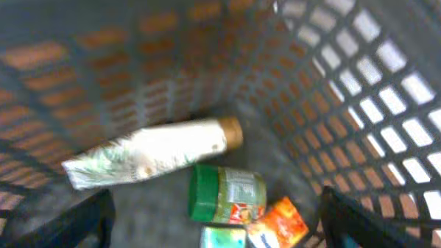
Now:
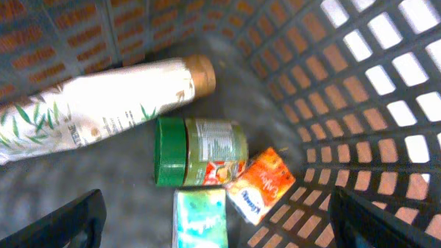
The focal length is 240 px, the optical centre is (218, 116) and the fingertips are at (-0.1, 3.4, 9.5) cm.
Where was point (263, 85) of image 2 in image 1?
[282, 143]
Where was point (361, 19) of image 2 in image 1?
[355, 100]
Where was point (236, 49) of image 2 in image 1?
[260, 113]
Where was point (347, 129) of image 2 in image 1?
[352, 186]
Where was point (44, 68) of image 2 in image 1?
[125, 122]
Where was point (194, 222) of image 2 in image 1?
out of view
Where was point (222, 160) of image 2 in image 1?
[245, 203]
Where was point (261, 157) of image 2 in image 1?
[278, 205]
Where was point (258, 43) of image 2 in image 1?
[278, 110]
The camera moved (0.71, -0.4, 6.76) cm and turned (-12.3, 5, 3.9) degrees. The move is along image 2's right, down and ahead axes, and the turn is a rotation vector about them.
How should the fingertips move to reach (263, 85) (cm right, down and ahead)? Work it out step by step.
Match in image 1: (282, 143)
Lens distortion: small
Without the rotation = (282, 143) rotated by (12.3, -5, -3.9) degrees = (260, 88)
Parallax in x = 260 - 263 = -3 px, too small to triangulate
Estimated depth ≈ 31.3 cm
Right of the camera = (x - centre x) × depth / focal length = (263 - 218) × 31.3 / 240 = 5.9 cm
Down from the camera = (y - centre y) × depth / focal length = (85 - 116) × 31.3 / 240 = -4.0 cm
Offset = (right, down, depth) - fingertips = (5.9, -4.0, 31.3) - (-0.1, 3.4, 9.5) = (6.0, -7.4, 21.8) cm
Would the fingertips close on that exact spot? no
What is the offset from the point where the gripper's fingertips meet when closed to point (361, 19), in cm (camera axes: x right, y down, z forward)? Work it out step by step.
Match in image 1: (355, 100)
Lens distortion: small
Without the rotation = (355, 100) rotated by (12.3, -5, -3.9) degrees = (330, 40)
Parallax in x = 330 - 361 = -31 px
Pixels from centre = 330 - 218 = 112 px
Depth = (focal length × move right - pixels from centre × move ahead) / parallax = (240 × 0.71 - 112 × 6.76) / (-31) = (170.4 - 757.12) / (-31) = -586.72 / (-31) = 18.9 cm
Right of the camera ≈ 11.4 cm
Down from the camera ≈ -7.8 cm
Offset = (right, down, depth) - fingertips = (11.4, -7.8, 18.9) - (-0.1, 3.4, 9.5) = (11.5, -11.2, 9.4) cm
Would the fingertips close on that exact spot? no
